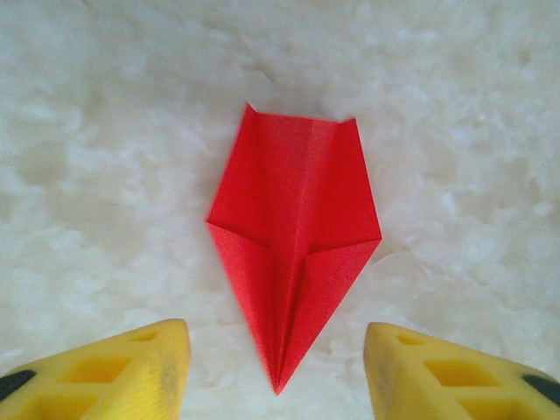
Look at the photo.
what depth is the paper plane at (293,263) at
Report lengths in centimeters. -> 22.5 cm
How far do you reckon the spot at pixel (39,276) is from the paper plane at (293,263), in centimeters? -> 18.2 cm
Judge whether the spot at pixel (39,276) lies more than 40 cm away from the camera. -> no
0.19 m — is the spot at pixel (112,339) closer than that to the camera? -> yes
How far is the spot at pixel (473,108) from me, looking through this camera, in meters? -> 0.283 m
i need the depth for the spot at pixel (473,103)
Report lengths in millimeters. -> 284 mm
